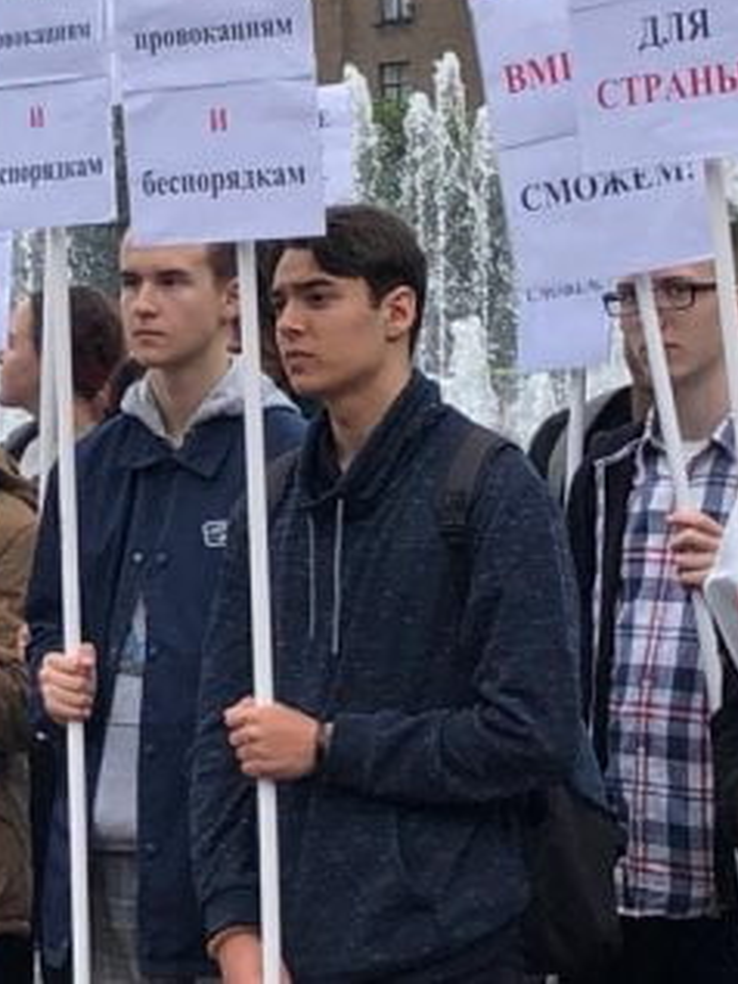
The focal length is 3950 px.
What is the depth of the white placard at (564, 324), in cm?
859.4
